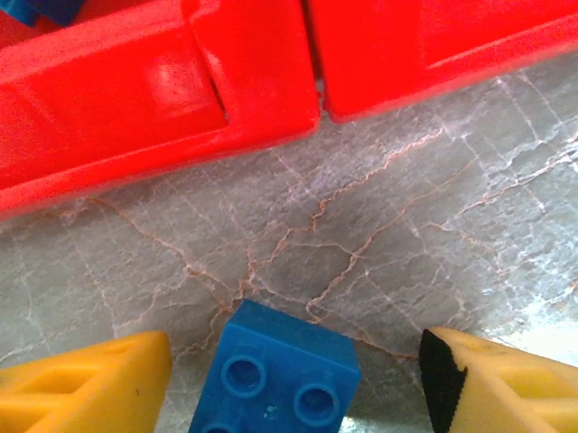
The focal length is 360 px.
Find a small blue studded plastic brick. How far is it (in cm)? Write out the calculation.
Pixel: (284, 373)
Endpoints: (212, 364), (346, 411)
Size in pixels = sqrt((346 - 212)^2 + (411 - 364)^2) = 142 px
True size: about 3.1 cm
Depth = focal length * true size / size in pixels = 360 * 3.1 / 142 = 7.9 cm
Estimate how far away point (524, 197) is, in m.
0.089
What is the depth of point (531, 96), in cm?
8.8
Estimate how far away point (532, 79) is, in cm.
8.8
